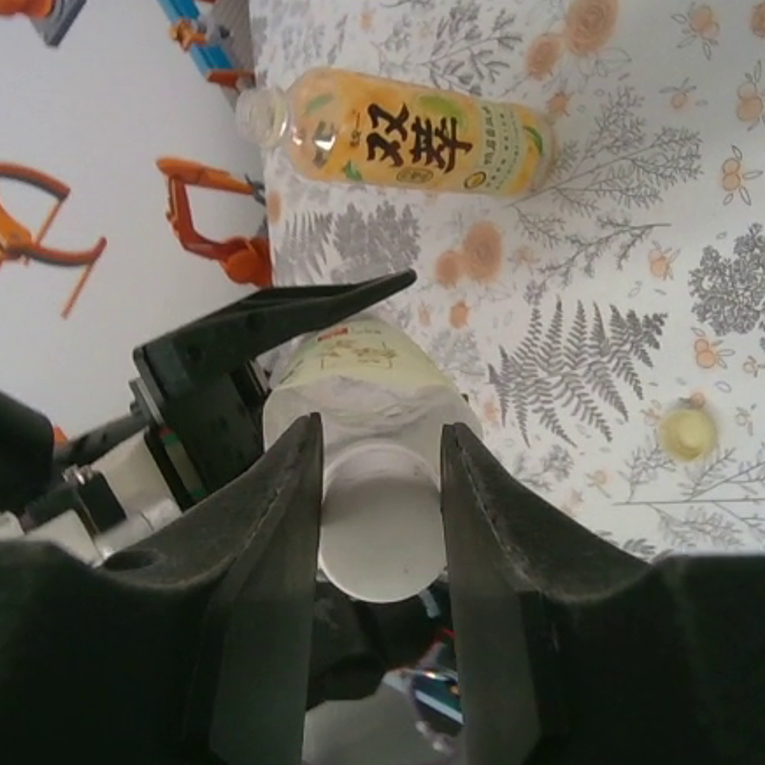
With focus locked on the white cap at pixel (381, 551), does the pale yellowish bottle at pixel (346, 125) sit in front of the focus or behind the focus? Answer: Behind the focus.
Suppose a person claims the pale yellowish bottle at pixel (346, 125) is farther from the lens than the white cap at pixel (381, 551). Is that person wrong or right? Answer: Right.
